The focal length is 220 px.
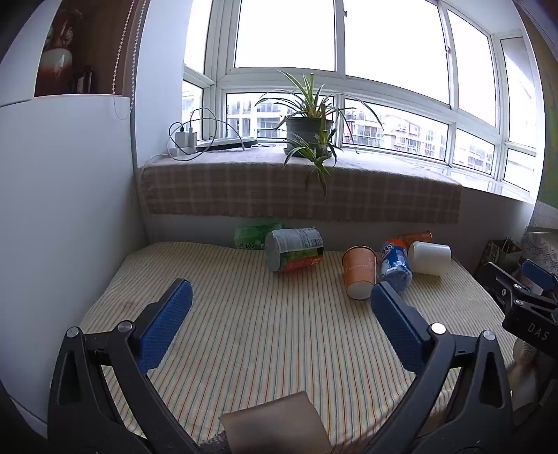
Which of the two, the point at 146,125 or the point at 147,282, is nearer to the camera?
the point at 147,282

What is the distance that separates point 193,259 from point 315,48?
49.88 inches

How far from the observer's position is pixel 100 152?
1.084 feet

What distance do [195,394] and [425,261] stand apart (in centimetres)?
48.6

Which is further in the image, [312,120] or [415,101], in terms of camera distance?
[415,101]

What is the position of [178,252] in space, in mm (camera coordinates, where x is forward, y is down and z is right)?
(469, 73, -238)

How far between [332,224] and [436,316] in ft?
1.095

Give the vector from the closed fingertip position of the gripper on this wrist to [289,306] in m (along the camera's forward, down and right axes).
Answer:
(0.213, 0.107, 0.018)

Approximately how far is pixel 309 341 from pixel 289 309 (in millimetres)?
70

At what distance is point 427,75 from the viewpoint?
966 millimetres

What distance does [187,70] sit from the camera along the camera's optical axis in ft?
2.141

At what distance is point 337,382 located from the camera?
211 millimetres

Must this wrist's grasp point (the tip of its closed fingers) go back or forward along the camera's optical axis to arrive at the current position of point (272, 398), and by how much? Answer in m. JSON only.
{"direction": "forward", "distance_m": 0.061}

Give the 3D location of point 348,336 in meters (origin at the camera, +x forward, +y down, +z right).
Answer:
(0.281, 0.174, 0.105)

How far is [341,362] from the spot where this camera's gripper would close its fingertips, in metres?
0.210

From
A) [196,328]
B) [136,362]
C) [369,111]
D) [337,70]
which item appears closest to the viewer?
[136,362]

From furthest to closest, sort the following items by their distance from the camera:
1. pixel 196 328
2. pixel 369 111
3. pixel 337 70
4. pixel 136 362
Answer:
1. pixel 369 111
2. pixel 337 70
3. pixel 196 328
4. pixel 136 362

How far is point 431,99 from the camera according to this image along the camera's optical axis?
1.022 meters

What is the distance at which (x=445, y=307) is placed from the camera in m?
0.308

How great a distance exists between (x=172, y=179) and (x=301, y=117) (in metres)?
0.381

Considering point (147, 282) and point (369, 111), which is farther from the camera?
point (369, 111)

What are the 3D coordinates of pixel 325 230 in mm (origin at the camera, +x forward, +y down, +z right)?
(536, 22, 116)

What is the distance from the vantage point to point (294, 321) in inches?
12.28

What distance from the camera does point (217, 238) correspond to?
0.551m

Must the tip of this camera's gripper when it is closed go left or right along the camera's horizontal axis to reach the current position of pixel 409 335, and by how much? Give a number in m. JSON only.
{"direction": "right", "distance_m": 0.048}

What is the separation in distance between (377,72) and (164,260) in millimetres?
1458

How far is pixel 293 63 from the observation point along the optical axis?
991 mm
